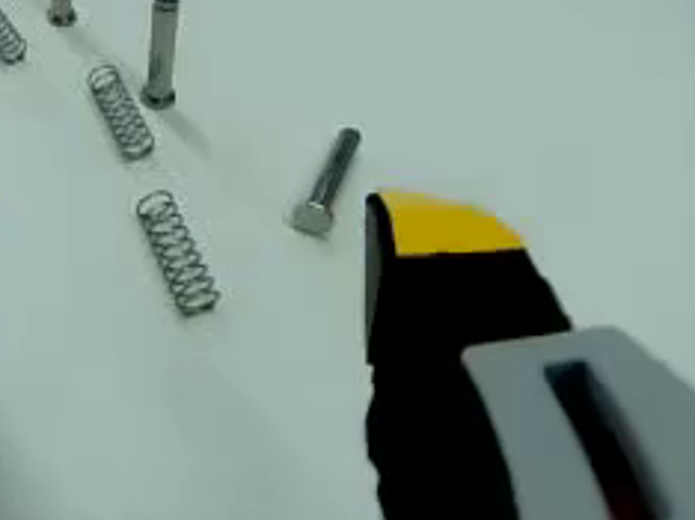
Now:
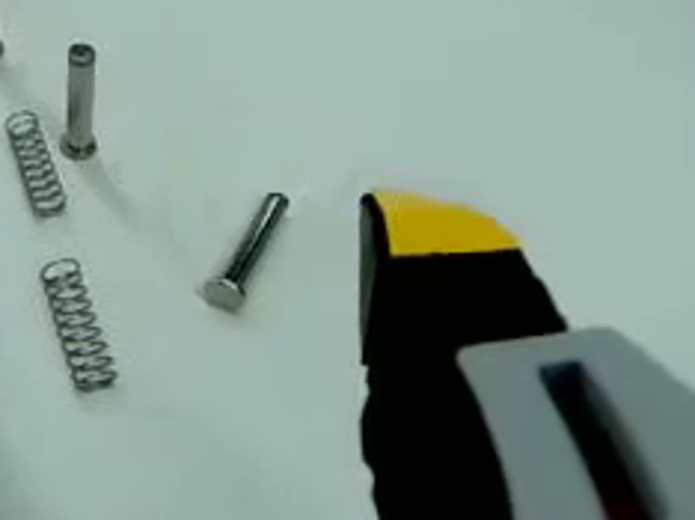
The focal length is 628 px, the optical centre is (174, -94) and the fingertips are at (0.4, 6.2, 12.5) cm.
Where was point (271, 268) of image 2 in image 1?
[348, 200]
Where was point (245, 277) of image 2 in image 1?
[330, 202]
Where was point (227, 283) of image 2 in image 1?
[315, 206]
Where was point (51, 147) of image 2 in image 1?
[135, 97]
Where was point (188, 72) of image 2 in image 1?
[252, 32]
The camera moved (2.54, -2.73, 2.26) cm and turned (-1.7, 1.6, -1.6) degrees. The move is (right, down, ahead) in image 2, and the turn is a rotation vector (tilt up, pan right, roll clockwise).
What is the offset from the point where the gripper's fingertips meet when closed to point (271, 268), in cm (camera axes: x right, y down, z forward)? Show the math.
Match in image 1: (348, 200)
Lens distortion: too large to triangulate
Depth by eye ≈ 22.0 cm
Right of the camera ≈ 3.9 cm
Down from the camera ≈ 14.5 cm
Offset = (right, down, depth) - fingertips = (3.9, 14.5, 22.0) - (0.4, 6.2, 12.5) = (3.5, 8.3, 9.5) cm
Between the fingers? no
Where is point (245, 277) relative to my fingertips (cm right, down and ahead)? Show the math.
Match in image 1: (330, 202)
Lens distortion: too large to triangulate
Depth by eye ≈ 20.5 cm
Right of the camera ≈ 2.6 cm
Down from the camera ≈ 13.9 cm
Offset = (right, down, depth) - fingertips = (2.6, 13.9, 20.5) - (0.4, 6.2, 12.5) = (2.2, 7.7, 8.0) cm
Between the fingers? no
